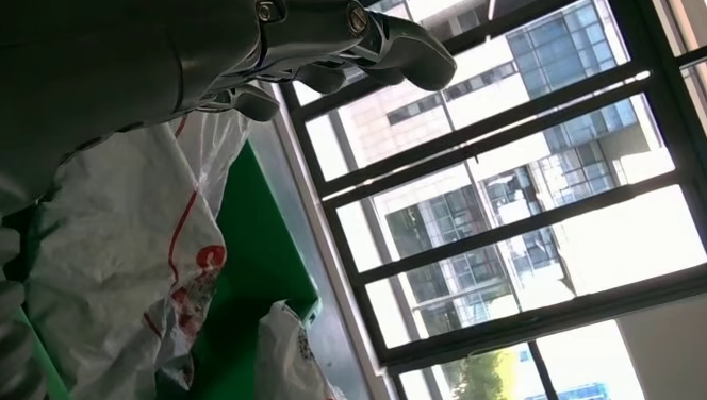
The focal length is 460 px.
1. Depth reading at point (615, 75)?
I'd estimate 2.58 m.
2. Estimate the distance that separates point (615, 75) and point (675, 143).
Roughly 0.47 m.
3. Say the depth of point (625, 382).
2.61 m, roughly.
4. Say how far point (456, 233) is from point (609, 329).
1.00 m
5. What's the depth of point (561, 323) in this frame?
Its depth is about 2.63 m.
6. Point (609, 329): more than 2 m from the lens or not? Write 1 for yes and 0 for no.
1
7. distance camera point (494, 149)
Around 2.75 m.
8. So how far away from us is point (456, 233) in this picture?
That's 2.82 m.
